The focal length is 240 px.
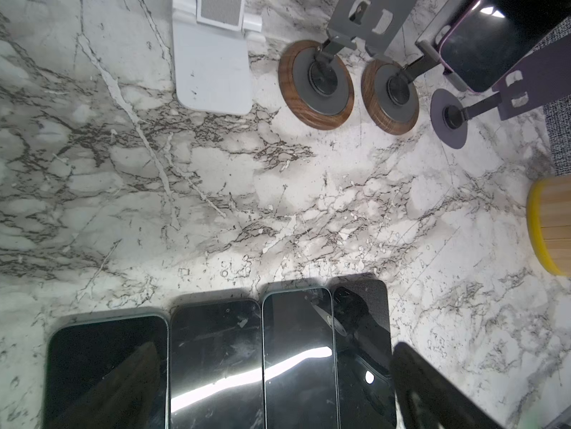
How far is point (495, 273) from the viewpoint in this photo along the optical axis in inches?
14.53

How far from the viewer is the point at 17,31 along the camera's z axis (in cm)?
16.3

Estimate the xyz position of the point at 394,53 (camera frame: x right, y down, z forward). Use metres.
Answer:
(0.146, -0.203, 0.336)

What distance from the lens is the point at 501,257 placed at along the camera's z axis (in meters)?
0.38

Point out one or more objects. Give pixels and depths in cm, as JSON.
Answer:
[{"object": "phone stand", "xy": [389, 99], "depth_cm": 30.3}]

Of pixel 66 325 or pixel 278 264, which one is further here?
pixel 278 264

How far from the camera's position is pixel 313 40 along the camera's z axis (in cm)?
27.2

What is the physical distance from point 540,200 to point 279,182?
46.8 cm

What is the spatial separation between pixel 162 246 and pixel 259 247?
82mm

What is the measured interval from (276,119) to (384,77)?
0.525 ft

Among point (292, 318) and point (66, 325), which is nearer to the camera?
point (66, 325)

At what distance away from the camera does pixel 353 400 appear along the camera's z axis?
23.3 centimetres

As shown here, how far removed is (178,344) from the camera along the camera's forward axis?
0.17 m

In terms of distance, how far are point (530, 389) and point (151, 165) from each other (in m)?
0.58

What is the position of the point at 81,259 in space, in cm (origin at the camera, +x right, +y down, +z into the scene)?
(-14.4, 3.0, 16.1)

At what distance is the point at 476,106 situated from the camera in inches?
14.07

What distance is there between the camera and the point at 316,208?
251mm

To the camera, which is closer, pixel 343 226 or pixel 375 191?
pixel 343 226
